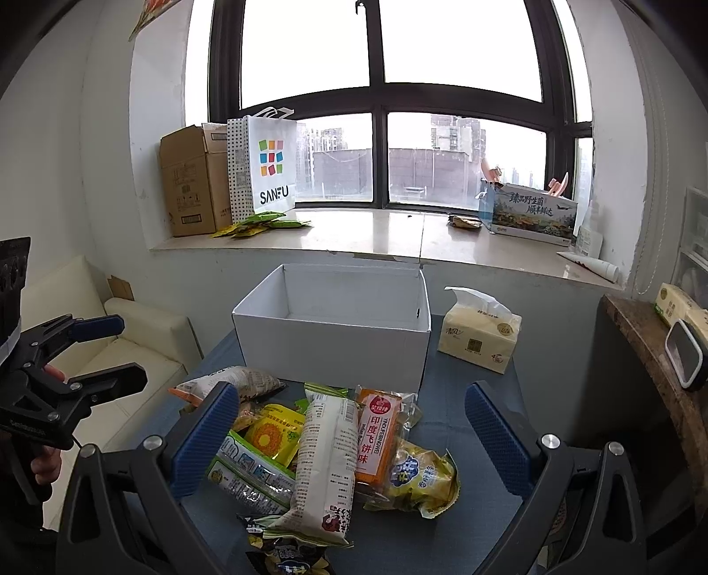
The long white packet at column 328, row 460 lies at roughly 0.227 m from the camera.
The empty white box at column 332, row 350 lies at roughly 0.376 m from the camera.
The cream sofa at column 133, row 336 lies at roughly 0.917 m from the camera.
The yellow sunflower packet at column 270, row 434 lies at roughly 0.293 m from the camera.
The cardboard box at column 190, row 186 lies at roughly 0.750 m from the camera.
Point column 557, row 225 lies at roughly 0.646 m from the camera.
